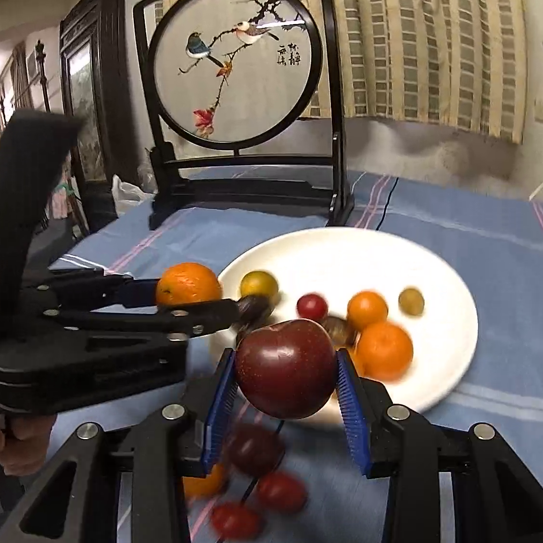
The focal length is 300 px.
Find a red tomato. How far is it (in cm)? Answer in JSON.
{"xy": [233, 521], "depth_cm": 12.7}
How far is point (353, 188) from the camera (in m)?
0.537
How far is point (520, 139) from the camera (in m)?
0.596
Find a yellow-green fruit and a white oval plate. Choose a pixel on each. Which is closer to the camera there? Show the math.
Yellow-green fruit: pixel (259, 282), depth ≈ 28.2 cm
White oval plate: pixel (337, 263), depth ≈ 34.9 cm
Compare the depths: 28.2 < 34.9
Closer: yellow-green fruit
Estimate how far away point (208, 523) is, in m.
0.143
